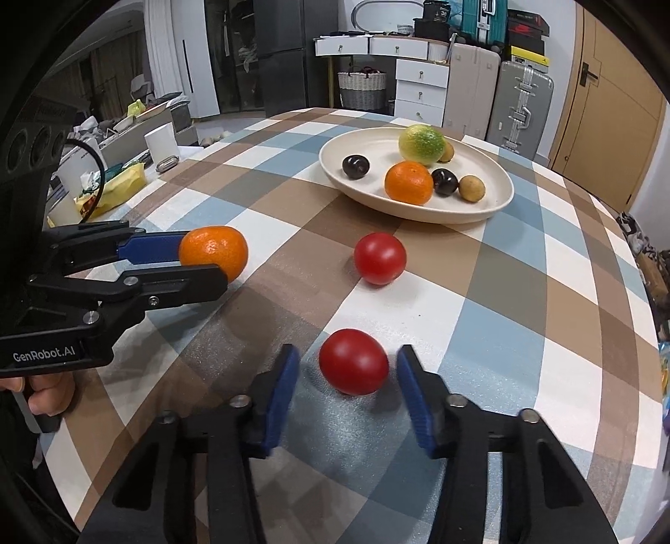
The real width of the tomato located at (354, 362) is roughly 3 centimeters.
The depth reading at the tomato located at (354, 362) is 10 centimeters.
